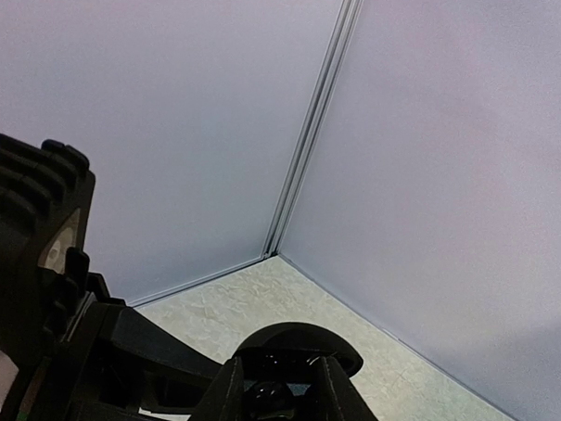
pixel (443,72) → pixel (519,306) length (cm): 48
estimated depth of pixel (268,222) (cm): 81
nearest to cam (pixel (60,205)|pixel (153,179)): pixel (60,205)
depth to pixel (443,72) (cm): 52
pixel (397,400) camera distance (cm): 49
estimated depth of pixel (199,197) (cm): 59
